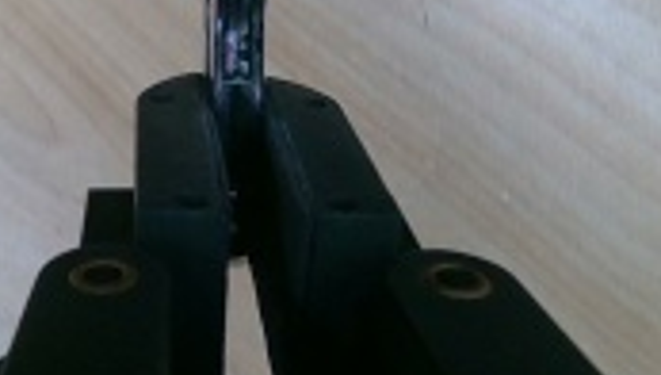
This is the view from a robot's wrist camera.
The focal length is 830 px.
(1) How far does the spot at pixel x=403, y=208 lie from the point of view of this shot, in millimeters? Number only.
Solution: 210
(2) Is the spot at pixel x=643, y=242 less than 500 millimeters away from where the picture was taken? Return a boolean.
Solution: true
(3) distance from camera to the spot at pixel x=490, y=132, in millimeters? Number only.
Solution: 212
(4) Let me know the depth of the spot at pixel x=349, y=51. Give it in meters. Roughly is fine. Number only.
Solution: 0.20
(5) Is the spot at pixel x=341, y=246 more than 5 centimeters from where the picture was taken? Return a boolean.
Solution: true
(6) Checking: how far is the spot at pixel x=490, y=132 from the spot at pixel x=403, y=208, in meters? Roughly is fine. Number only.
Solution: 0.03
